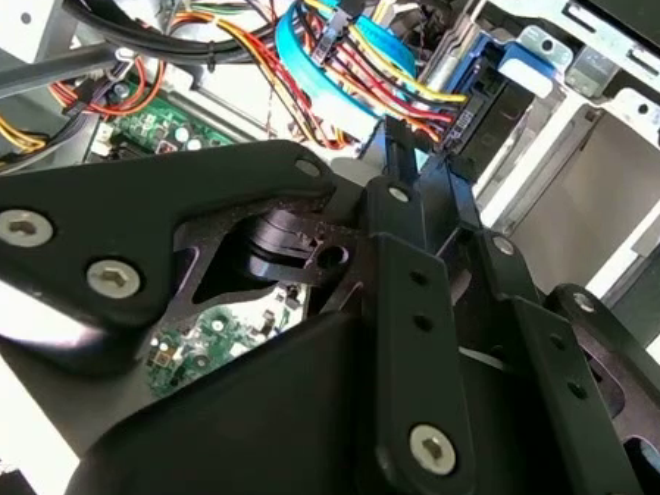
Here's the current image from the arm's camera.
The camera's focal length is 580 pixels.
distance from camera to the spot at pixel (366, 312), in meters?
about 0.088 meters

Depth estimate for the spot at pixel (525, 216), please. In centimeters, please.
about 35.3 centimeters

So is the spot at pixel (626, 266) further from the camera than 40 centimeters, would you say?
nope

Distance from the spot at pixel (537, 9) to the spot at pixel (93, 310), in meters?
about 0.141 meters

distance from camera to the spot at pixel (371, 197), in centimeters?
about 11.4 centimeters

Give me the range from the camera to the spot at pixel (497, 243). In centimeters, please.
about 12.6 centimeters

